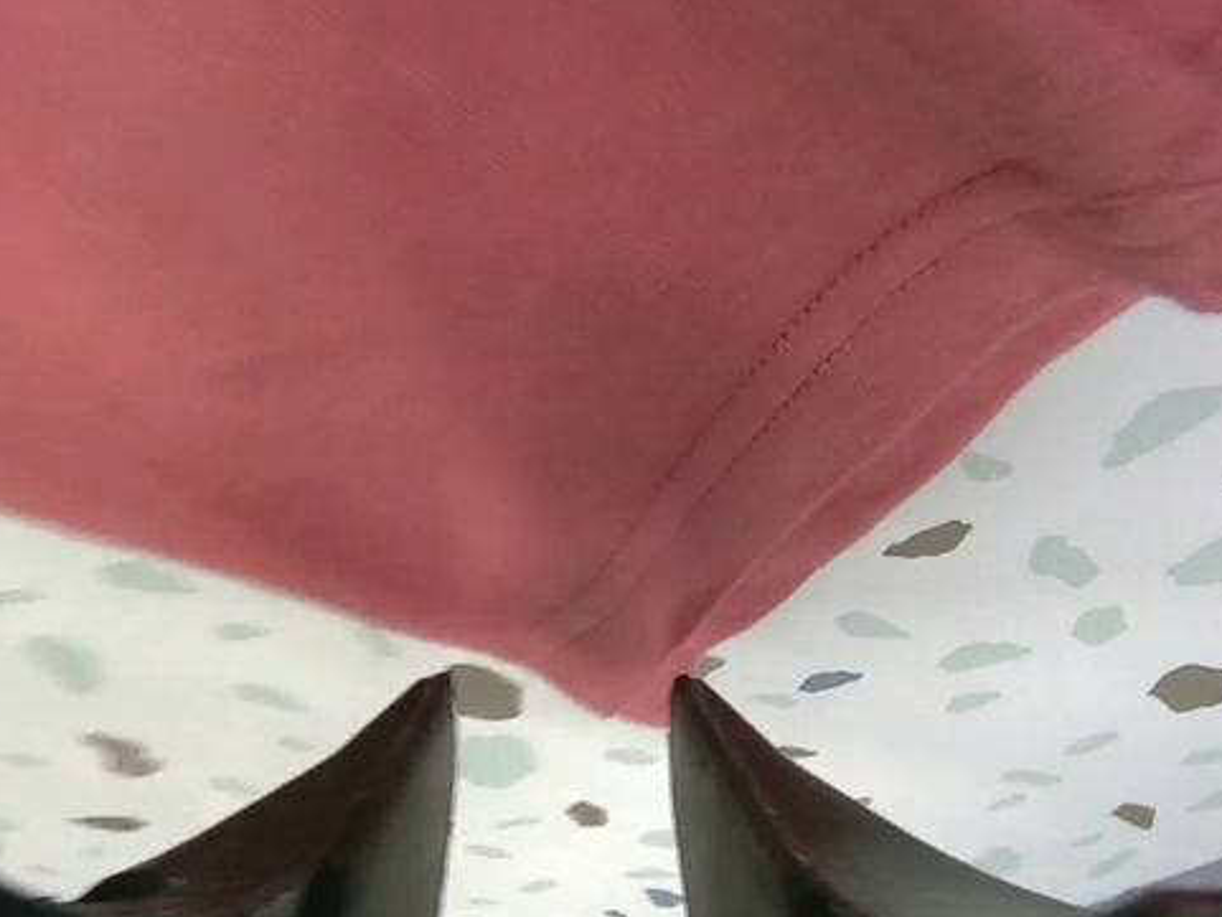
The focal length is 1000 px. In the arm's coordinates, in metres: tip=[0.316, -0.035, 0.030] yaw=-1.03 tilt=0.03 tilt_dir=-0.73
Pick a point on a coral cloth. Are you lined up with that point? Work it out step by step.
Coral cloth: pixel (511, 303)
Spot straight below the gripper: (557, 607)
Error right in the image: about -0.005 m
Error up in the image: about 0.056 m
Image right, in the arm's axes = (cos(yaw), sin(yaw)) = (cos(-1.03), sin(-1.03)) = (0.515, -0.857)
Image up, in the arm's axes = (-sin(yaw), cos(yaw)) = (0.857, 0.515)
Move = error right * image right + error up * image up = -0.005 * (0.515, -0.857) + 0.056 * (0.857, 0.515) = (0.045, 0.033) m
Goal = tip + move = (0.316, -0.035) + (0.045, 0.033) = (0.361, -0.002) m
Length of the move = sqrt(0.045^2 + 0.033^2) = 0.056 m
Lined up (within 0.02 m)? 0.056 >= 0.02, so no
